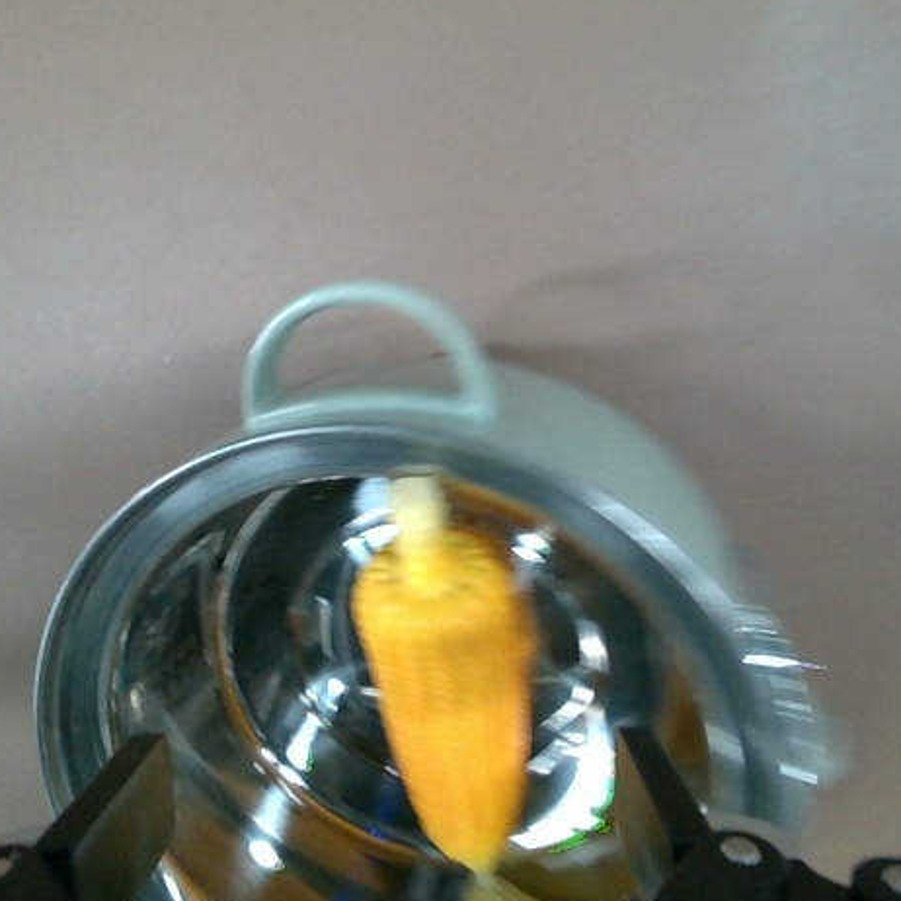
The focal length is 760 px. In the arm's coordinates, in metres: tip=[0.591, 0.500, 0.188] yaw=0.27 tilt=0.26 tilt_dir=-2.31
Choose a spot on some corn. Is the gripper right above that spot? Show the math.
Corn: at (445, 623)
Going straight down, the gripper lands at: (472, 576)
Error right in the image ≈ -0.008 m
Error up in the image ≈ -0.014 m
Image right, in the arm's axes = (cos(yaw), sin(yaw)) = (cos(0.27), sin(0.27)) = (0.964, 0.267)
Image up, in the arm's axes = (-sin(yaw), cos(yaw)) = (-0.267, 0.964)
Move = error right · image right + error up · image up = -0.008 · (0.964, 0.267) + (-0.014) · (-0.267, 0.964) = (-0.004, -0.016) m
New position = tip + move = (0.591, 0.500) + (-0.004, -0.016) = (0.587, 0.484) m
Length of the move = √((-0.004)² + (-0.016)²) = 0.016 m
Lined up (within 0.02 m)? 0.016 < 0.02, so yes
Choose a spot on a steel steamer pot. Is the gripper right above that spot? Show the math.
Steel steamer pot: at (201, 623)
Going straight down, the gripper lands at: (472, 576)
Error right in the image ≈ -0.115 m
Error up in the image ≈ -0.039 m
Image right, in the arm's axes = (cos(yaw), sin(yaw)) = (cos(0.27), sin(0.27)) = (0.964, 0.267)
Image up, in the arm's axes = (-sin(yaw), cos(yaw)) = (-0.267, 0.964)
Move = error right · image right + error up · image up = -0.115 · (0.964, 0.267) + (-0.039) · (-0.267, 0.964) = (-0.100, -0.068) m
New position = tip + move = (0.591, 0.500) + (-0.100, -0.068) = (0.491, 0.432) m
Length of the move = √((-0.100)² + (-0.068)²) = 0.121 m
Lined up (within 0.02 m)? 0.121 ≥ 0.02, so no
